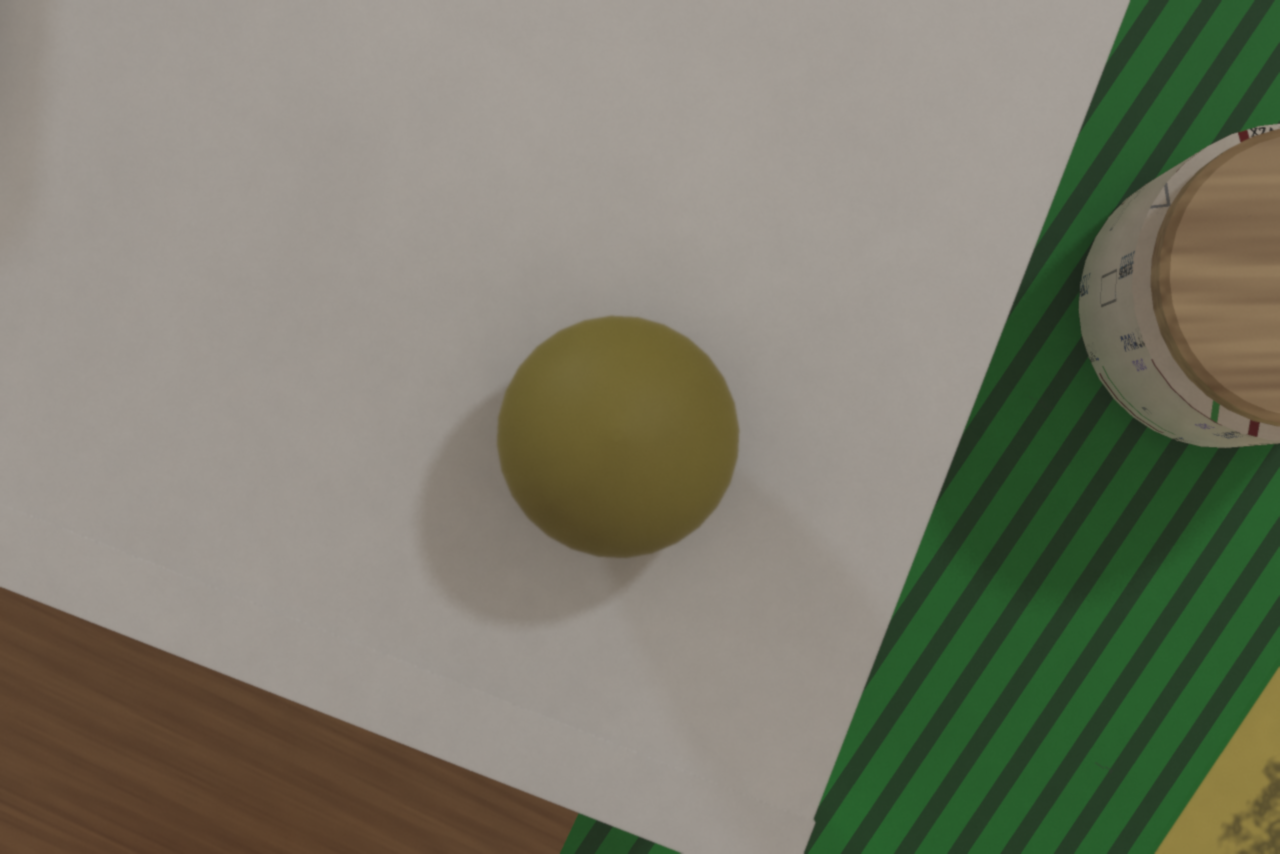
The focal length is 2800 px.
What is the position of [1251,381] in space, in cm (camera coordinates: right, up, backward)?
(13.8, 1.0, -63.0)

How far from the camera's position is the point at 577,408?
44.1cm

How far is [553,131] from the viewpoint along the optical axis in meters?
0.481

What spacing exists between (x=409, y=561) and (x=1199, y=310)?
0.752 ft

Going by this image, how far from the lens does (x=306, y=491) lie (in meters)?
0.479

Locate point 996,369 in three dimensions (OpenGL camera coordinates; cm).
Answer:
(9.4, 1.5, -73.4)

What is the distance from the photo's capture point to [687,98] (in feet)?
1.579

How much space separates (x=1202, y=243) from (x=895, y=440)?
177 millimetres

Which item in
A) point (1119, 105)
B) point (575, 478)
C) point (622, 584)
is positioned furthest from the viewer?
point (1119, 105)

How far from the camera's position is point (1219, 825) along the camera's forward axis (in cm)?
164.6

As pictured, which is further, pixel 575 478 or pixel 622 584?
pixel 622 584

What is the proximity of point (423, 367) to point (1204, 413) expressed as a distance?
0.239 m

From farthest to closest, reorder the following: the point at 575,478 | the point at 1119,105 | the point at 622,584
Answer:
1. the point at 1119,105
2. the point at 622,584
3. the point at 575,478

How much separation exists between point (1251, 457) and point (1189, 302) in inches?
4.55

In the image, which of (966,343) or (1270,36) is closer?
(966,343)

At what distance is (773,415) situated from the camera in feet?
1.574

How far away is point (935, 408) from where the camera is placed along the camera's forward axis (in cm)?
48.0

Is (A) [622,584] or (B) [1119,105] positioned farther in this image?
(B) [1119,105]

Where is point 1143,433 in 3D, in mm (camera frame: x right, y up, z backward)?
(132, -2, -734)

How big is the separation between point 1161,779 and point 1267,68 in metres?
0.189

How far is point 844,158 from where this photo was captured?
481 mm

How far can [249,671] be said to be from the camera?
18.82 inches

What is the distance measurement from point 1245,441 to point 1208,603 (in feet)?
0.244
